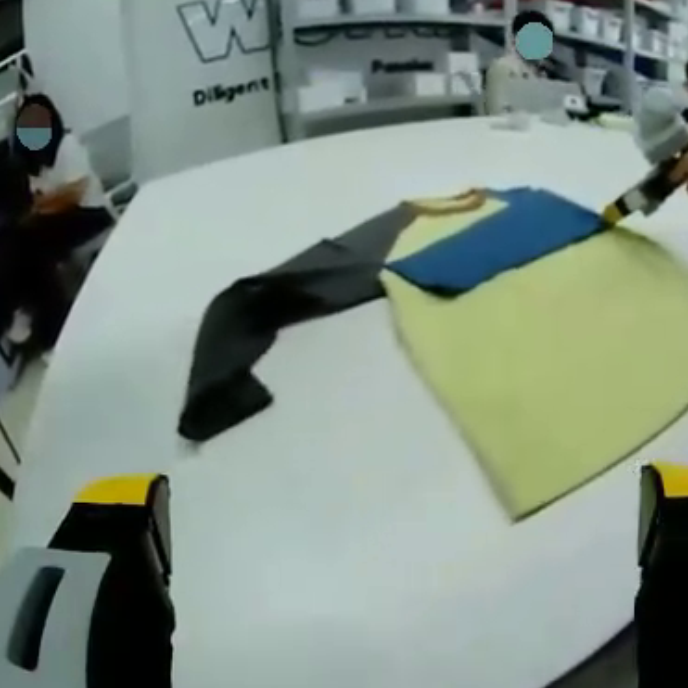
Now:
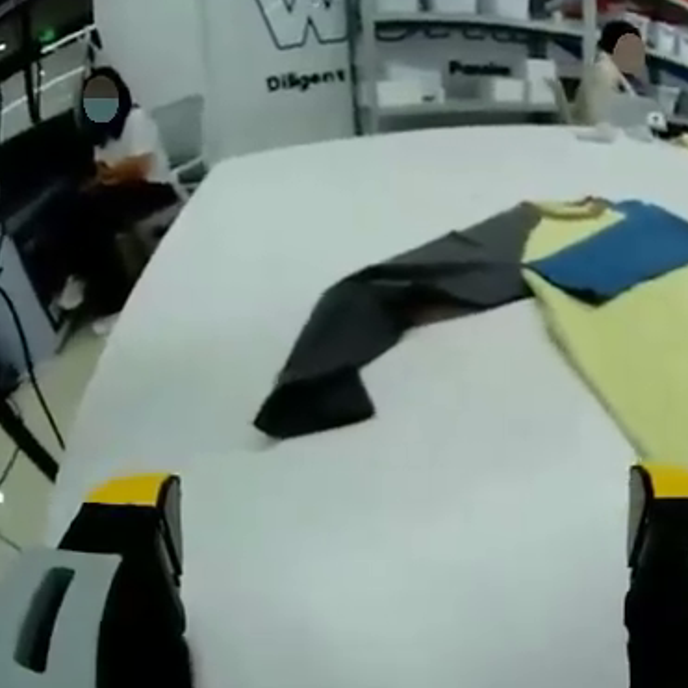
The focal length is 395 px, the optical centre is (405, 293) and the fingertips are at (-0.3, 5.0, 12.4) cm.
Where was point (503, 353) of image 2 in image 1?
[358, 348]
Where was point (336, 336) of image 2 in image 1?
[224, 343]
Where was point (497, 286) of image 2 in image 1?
[354, 288]
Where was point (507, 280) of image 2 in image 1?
[363, 283]
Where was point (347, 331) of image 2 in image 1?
[232, 337]
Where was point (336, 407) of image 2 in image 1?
[248, 400]
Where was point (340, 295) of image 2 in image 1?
[222, 305]
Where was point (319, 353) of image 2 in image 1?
[214, 359]
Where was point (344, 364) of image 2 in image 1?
[236, 368]
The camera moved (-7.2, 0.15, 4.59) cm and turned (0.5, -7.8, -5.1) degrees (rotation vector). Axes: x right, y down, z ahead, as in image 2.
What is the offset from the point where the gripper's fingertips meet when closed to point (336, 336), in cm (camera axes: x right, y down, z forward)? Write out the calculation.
Match in image 1: (224, 343)
Lens distortion: too large to triangulate
Depth ≈ 29.6 cm
Right of the camera = (x − centre x) × depth ÷ focal length = (336 − 405) × 29.6 ÷ 395 = -5.2 cm
Down from the camera = (y − centre y) × depth ÷ focal length = (336 − 293) × 29.6 ÷ 395 = 3.2 cm
From the fingertips = (right, down, depth) − fingertips = (-5.2, 3.2, 29.6) − (-0.3, 5.0, 12.4) = (-4.9, -1.8, 17.2) cm
Between the fingers? no
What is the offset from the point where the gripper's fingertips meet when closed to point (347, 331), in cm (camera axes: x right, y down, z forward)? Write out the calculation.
Match in image 1: (232, 337)
Lens distortion: too large to triangulate
Depth ≈ 30.0 cm
Right of the camera = (x − centre x) × depth ÷ focal length = (347 − 405) × 30.0 ÷ 395 = -4.4 cm
Down from the camera = (y − centre y) × depth ÷ focal length = (331 − 293) × 30.0 ÷ 395 = 2.9 cm
From the fingertips = (right, down, depth) − fingertips = (-4.4, 2.9, 30.0) − (-0.3, 5.0, 12.4) = (-4.1, -2.1, 17.6) cm
Between the fingers? no
